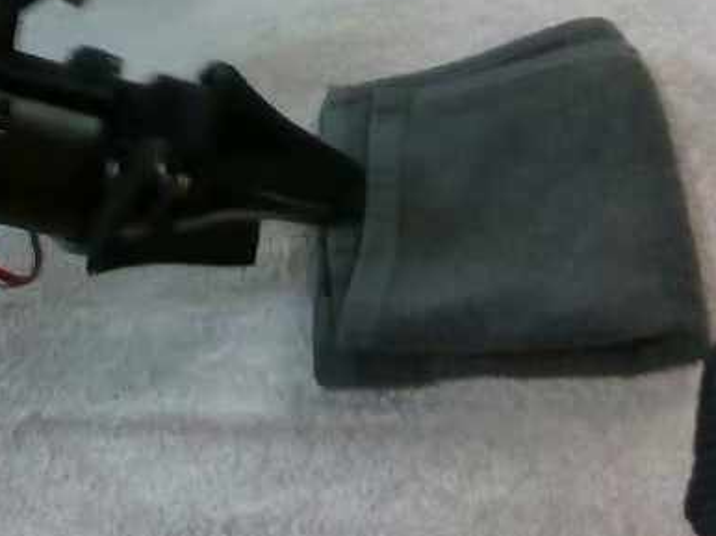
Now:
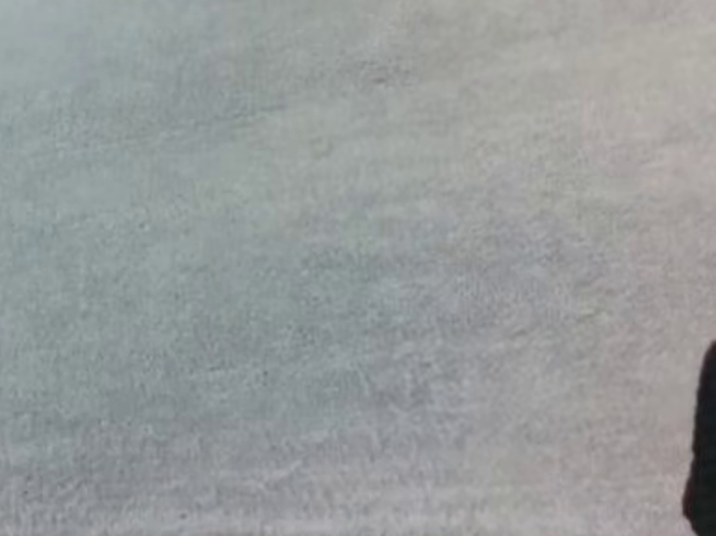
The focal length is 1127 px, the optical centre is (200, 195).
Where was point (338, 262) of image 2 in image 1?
hidden
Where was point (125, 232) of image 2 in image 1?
hidden
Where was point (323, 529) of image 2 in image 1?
[256, 409]
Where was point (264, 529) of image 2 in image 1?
[197, 409]
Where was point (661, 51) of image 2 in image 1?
out of view
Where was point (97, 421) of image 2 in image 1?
[30, 303]
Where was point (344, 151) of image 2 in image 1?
[287, 30]
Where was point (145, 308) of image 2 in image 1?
hidden
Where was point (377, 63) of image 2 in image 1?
out of view
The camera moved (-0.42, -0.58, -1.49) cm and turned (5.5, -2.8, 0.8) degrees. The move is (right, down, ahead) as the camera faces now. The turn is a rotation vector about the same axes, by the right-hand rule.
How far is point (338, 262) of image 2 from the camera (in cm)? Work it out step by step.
In image 1: hidden, so can't triangulate
Estimated depth ~ 56.6 cm
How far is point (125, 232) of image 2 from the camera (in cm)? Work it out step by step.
In image 1: hidden, so can't triangulate
Estimated depth ~ 63.6 cm
